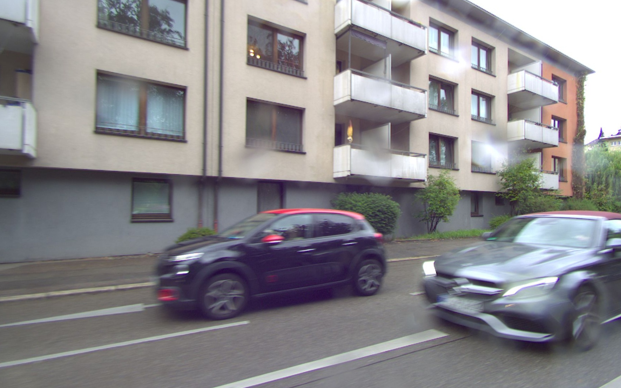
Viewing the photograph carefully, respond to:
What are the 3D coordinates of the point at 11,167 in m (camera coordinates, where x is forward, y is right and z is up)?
(8.95, -7.55, 0.65)

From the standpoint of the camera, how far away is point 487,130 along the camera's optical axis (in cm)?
1956

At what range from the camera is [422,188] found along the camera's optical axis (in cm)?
1605

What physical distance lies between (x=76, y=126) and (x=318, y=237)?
7633mm

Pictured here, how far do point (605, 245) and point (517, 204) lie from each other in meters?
18.3

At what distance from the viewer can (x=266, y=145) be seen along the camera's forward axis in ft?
40.7

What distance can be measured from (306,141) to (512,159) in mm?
16324

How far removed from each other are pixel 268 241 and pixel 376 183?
1096 centimetres

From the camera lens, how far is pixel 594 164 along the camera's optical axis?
34.1 meters

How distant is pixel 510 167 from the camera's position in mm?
19090

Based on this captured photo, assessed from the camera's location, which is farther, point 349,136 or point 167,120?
point 349,136

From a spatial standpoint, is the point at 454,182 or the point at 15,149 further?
the point at 454,182

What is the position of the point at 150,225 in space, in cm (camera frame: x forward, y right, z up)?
(1055, -481, -91)

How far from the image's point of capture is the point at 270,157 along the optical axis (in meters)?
12.3

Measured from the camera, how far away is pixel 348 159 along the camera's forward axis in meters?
12.9

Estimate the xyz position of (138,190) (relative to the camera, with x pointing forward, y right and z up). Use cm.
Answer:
(1072, -526, 10)

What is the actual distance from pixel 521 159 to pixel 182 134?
17850mm

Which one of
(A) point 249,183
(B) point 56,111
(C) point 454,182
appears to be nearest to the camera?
(B) point 56,111

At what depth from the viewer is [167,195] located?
11.1 metres

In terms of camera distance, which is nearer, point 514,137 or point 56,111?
point 56,111

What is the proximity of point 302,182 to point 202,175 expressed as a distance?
3.95m

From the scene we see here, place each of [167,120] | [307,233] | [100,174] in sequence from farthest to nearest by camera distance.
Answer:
[167,120] → [100,174] → [307,233]

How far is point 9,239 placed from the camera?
8.85m
